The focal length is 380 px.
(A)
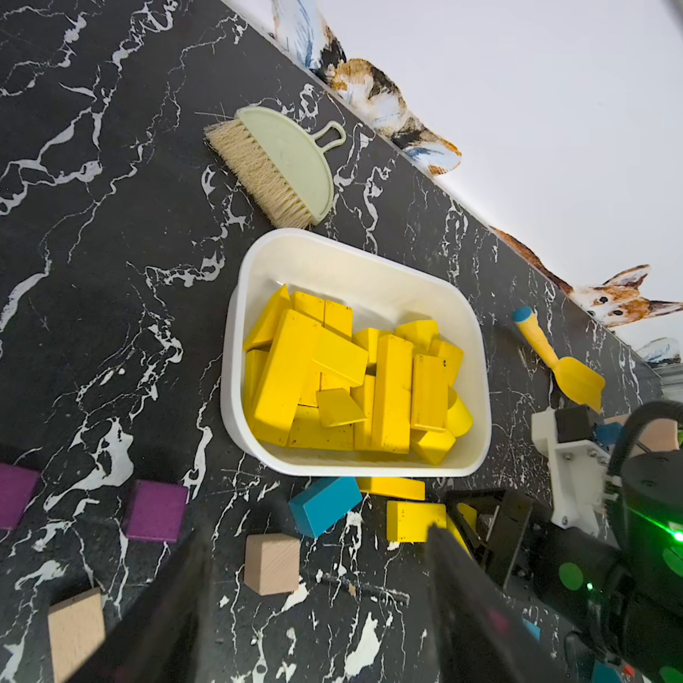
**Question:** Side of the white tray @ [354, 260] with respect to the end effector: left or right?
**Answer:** right

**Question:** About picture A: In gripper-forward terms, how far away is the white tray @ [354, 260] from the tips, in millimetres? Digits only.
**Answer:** 246

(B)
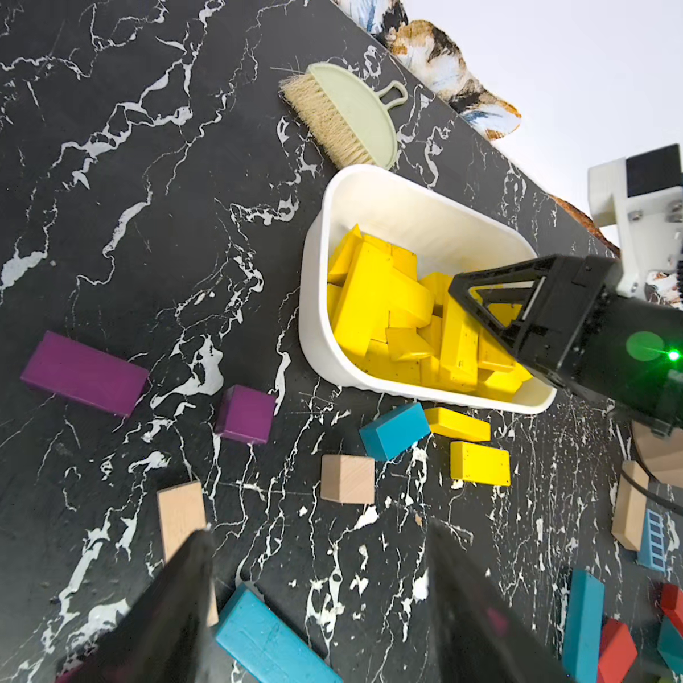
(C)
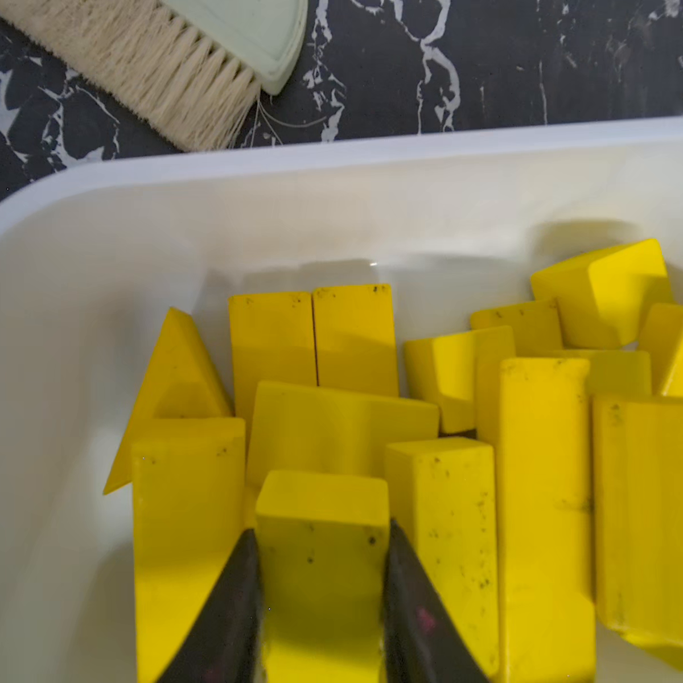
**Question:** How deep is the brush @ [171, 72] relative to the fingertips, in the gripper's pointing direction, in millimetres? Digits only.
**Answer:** 108

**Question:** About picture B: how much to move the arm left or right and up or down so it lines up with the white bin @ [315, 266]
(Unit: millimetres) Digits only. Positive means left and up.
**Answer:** [5, 8]

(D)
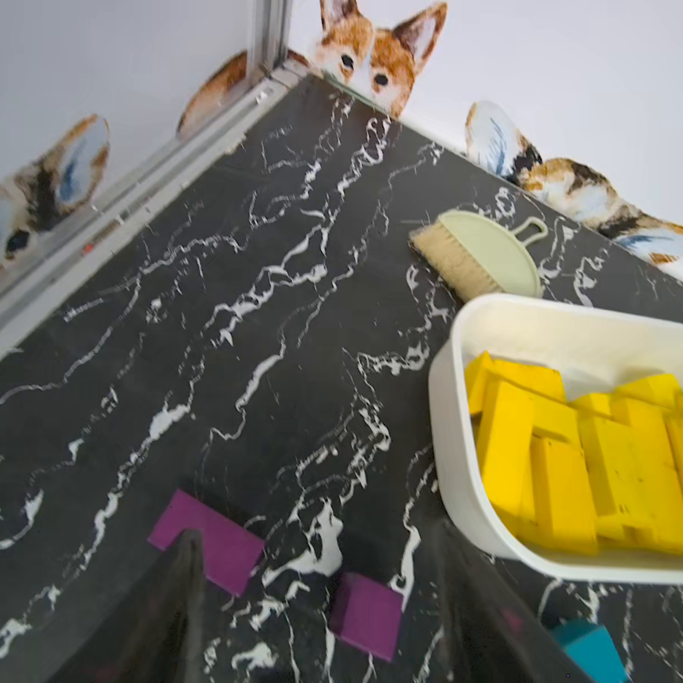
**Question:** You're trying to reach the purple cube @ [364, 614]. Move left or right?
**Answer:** right

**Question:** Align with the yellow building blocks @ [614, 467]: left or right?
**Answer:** right

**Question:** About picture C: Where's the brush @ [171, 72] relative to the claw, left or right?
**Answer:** left

